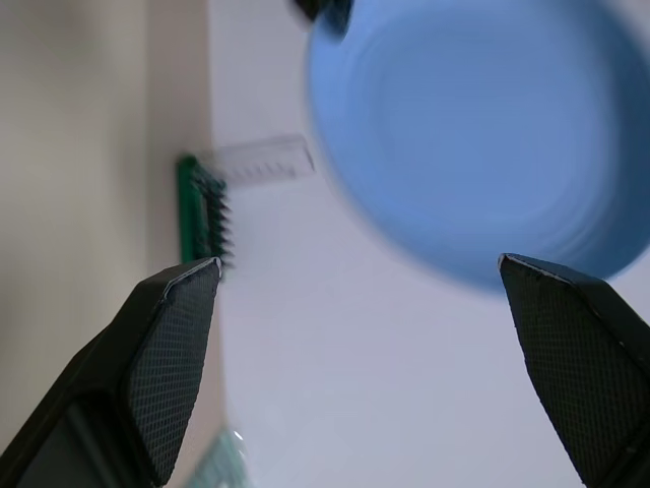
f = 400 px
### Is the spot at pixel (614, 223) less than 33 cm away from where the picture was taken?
yes

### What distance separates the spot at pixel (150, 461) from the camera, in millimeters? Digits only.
63

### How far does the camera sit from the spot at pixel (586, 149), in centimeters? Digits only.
19.5

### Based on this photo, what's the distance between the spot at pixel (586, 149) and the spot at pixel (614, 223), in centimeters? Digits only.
3.9

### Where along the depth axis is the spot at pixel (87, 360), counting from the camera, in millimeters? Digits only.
60

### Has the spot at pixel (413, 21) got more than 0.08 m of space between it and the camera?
yes

